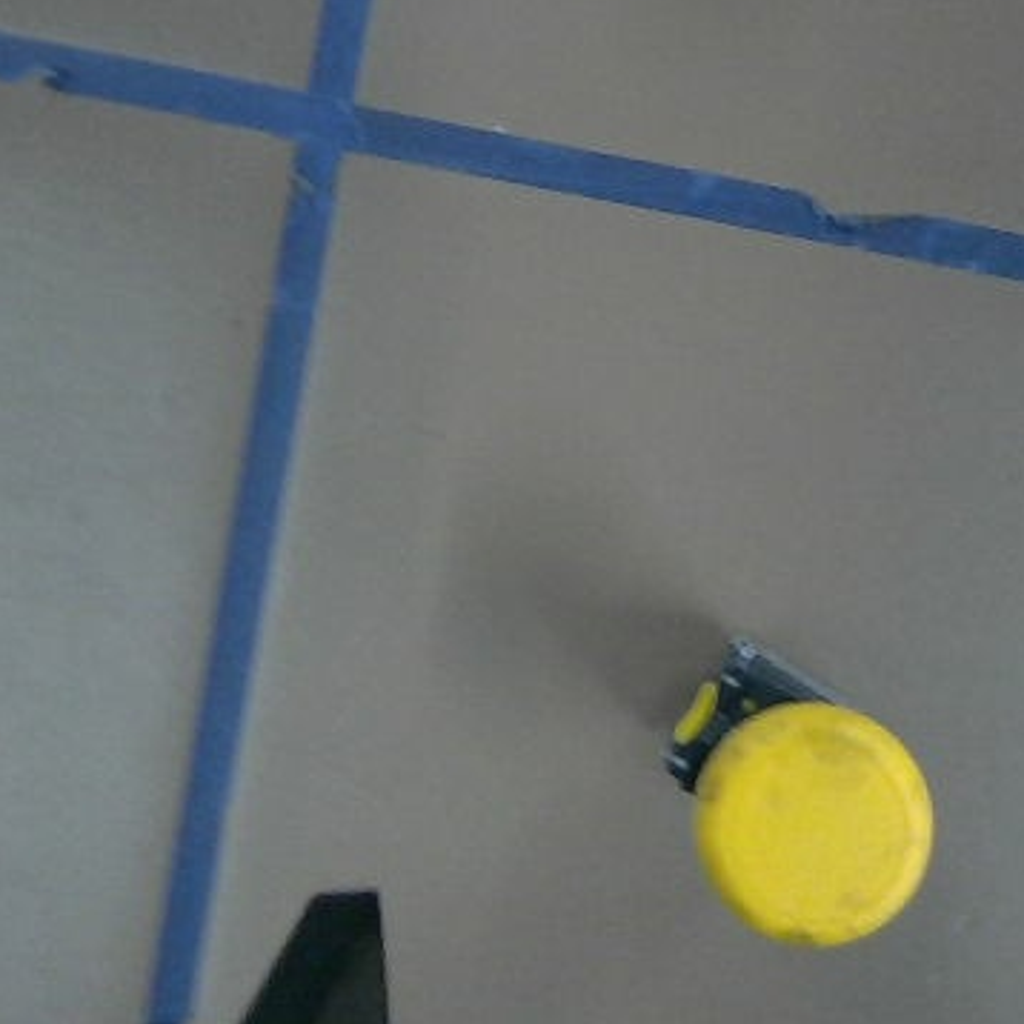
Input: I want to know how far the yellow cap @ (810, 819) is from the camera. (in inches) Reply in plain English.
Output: The distance between the lens and the yellow cap @ (810, 819) is 8.5 in.
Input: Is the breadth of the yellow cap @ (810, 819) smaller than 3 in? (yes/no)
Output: yes
